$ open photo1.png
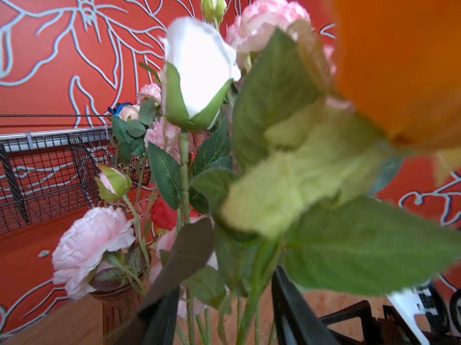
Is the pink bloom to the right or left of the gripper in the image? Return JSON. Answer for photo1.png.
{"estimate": "left"}

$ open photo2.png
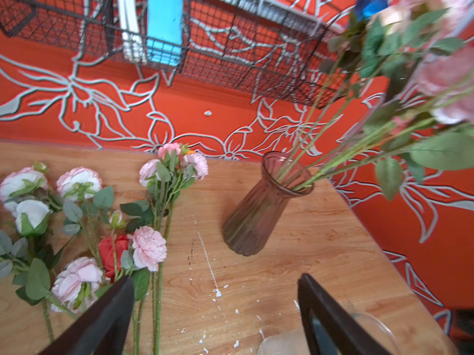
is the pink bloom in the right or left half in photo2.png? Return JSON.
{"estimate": "left"}

